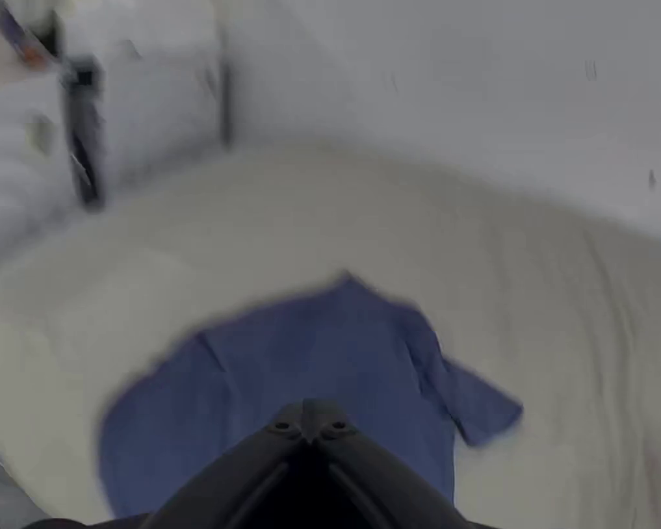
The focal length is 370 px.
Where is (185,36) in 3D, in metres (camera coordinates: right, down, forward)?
(-0.464, -0.736, 0.976)

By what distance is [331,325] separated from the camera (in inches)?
18.98

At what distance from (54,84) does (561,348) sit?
1126 millimetres

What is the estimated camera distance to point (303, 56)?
1.165m

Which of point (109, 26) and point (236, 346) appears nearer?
point (236, 346)

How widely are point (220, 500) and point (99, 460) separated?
35.8 cm

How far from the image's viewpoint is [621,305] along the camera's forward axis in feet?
1.971

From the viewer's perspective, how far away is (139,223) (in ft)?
2.192

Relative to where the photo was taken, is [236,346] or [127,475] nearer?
[127,475]

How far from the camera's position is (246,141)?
123.6cm

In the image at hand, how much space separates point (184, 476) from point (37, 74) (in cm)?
84.2

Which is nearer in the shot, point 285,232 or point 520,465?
point 520,465

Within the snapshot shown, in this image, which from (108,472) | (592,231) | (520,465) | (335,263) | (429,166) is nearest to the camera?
(108,472)

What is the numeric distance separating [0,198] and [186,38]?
2.535ft

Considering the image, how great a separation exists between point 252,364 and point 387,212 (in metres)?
0.511

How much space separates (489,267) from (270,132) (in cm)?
101.6

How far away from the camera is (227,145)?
137.6 centimetres

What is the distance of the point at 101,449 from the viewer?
310 millimetres

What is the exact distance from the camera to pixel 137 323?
46.2 cm

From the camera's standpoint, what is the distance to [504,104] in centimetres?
101.6

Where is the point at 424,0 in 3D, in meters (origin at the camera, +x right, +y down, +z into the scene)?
(0.303, -0.824, 0.938)

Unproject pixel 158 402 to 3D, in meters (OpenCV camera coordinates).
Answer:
(-0.191, 0.157, 0.365)

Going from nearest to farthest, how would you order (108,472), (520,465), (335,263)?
(108,472)
(520,465)
(335,263)
